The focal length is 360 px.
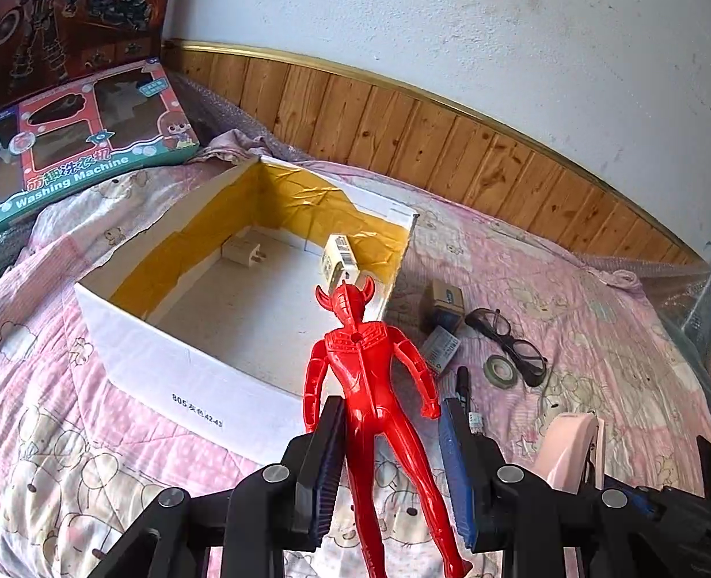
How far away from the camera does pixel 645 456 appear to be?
14.09 inches

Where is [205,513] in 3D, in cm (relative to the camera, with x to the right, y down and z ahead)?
(-3.7, 5.2, 6.6)

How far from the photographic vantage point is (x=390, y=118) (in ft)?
2.25

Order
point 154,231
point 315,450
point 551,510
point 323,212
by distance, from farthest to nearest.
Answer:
point 323,212, point 154,231, point 315,450, point 551,510

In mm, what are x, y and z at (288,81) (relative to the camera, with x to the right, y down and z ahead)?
(-151, -442, 652)

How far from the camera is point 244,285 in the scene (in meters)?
0.42

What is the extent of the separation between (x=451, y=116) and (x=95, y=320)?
706 millimetres

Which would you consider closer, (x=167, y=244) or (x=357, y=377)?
(x=357, y=377)

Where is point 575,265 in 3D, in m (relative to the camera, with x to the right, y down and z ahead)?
(0.571, -0.072, 0.796)

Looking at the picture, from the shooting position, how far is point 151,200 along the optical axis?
486mm

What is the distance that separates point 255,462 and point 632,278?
958 millimetres

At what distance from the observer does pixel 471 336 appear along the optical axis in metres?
0.47

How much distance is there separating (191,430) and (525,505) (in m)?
0.29

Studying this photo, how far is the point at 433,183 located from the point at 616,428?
0.62m

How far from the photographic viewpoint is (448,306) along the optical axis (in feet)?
1.41

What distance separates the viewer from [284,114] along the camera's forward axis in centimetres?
70.2

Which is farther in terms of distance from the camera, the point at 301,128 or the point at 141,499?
the point at 301,128

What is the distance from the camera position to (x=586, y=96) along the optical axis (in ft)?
1.86

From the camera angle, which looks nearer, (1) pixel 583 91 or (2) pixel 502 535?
(2) pixel 502 535

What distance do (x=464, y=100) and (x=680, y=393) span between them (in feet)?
2.66

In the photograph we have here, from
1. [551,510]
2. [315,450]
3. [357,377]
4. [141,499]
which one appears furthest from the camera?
[141,499]

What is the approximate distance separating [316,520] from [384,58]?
2.478 ft

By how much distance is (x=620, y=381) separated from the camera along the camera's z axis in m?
0.48
